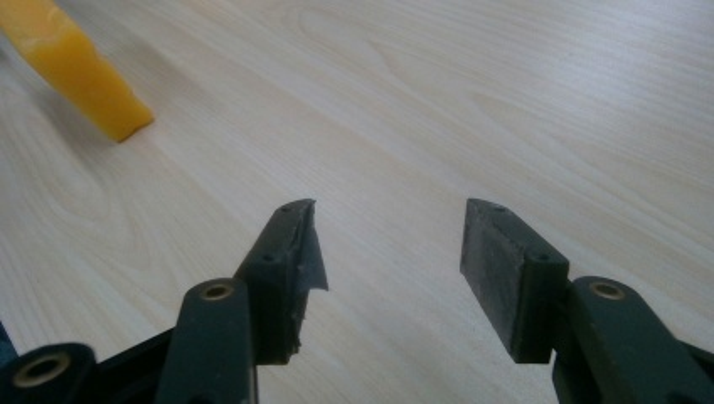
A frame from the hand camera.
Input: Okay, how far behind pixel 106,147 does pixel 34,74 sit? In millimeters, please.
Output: 43
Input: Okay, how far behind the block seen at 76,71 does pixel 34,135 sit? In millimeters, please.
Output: 47
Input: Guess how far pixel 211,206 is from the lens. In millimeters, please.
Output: 196
